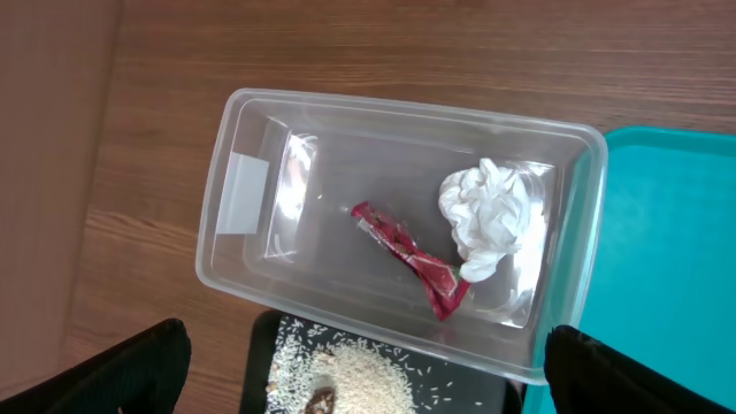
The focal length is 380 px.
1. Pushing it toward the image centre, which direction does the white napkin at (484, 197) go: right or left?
left
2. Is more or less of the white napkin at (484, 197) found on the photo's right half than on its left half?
more
